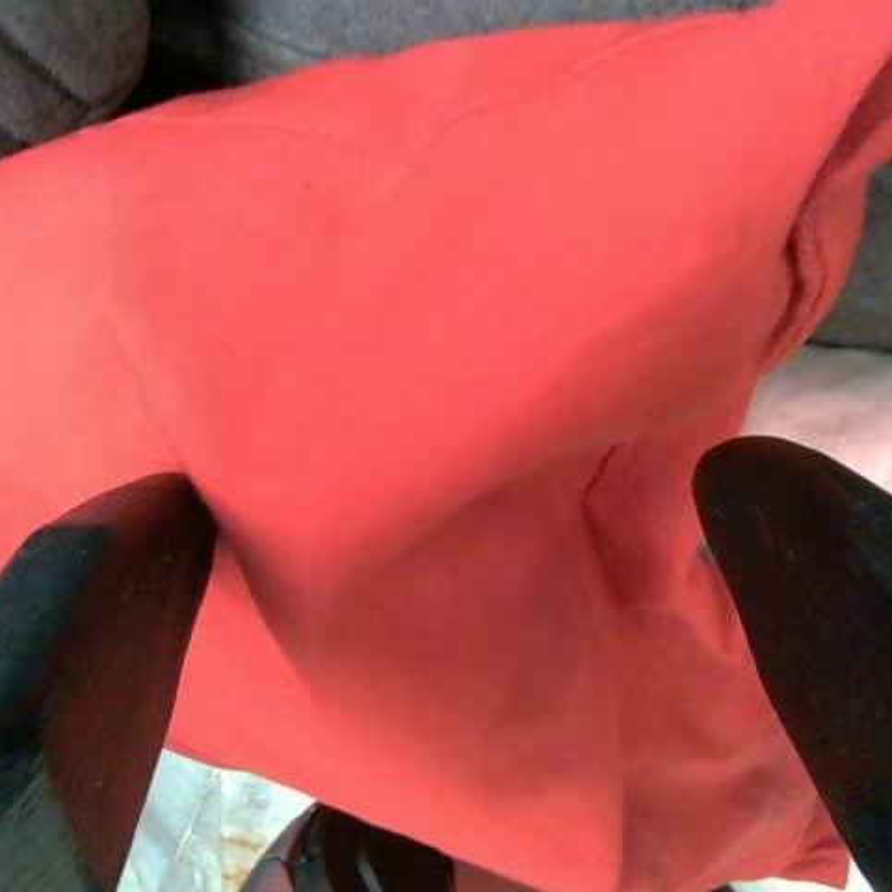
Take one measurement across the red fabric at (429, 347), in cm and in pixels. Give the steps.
Physical size ≈ 13.0 cm
Edge pixels: (429, 47), (429, 842)
Size in the image = 842 − 47 = 795 px
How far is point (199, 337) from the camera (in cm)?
9.3
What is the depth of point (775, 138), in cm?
7.4
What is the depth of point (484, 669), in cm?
11.2
